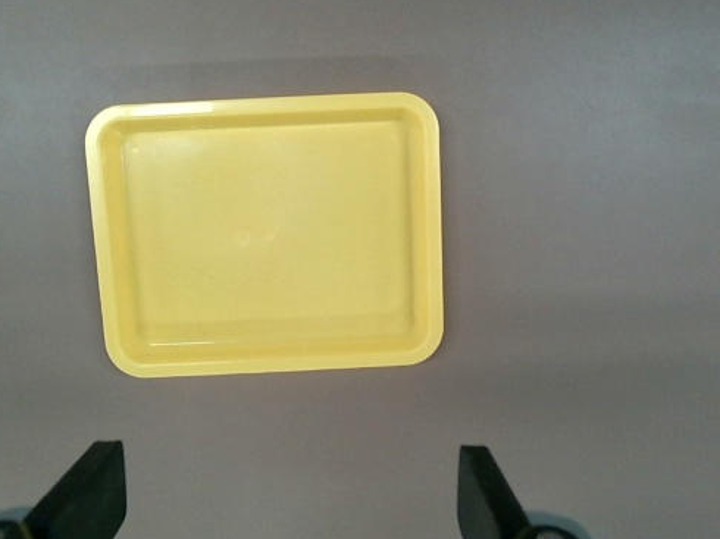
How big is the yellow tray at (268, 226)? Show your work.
Real size ~ 33.0 cm
Edge pixels: (96, 243), (439, 226)
Apparent size = sqrt((439 - 96)**2 + (243 - 226)**2) = 343 px
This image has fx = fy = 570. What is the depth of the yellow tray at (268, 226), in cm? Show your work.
Depth = focal length * real size / apparent size = 570 * 33.0 / 343 = 54.8 cm
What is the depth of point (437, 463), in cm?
61.0
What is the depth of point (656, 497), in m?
0.618
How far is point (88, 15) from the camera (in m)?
0.543
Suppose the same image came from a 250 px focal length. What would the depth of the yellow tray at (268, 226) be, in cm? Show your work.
Depth = focal length * real size / apparent size = 250 * 33.0 / 343 = 24.1 cm
